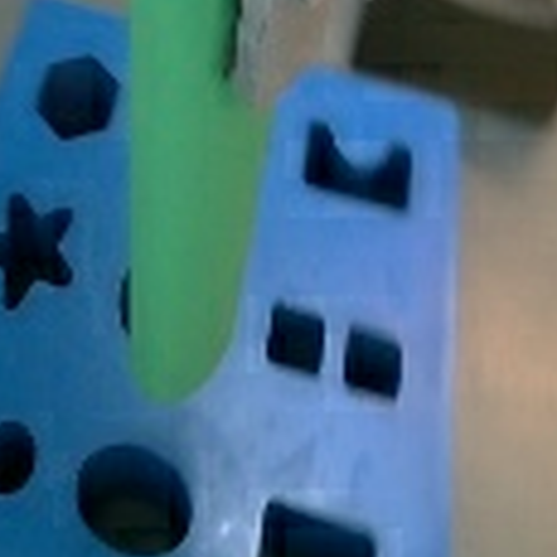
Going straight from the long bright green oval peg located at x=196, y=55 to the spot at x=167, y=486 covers 8.2 inches.
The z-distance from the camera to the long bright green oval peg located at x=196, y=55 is 5.5 inches.
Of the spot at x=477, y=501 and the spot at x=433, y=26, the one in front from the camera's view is the spot at x=477, y=501.
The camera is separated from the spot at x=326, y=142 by 15.2 inches.
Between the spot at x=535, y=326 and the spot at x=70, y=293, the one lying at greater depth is the spot at x=535, y=326.
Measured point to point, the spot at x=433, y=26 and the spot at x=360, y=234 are 4.9 inches apart.
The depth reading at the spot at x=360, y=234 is 14.1 inches.
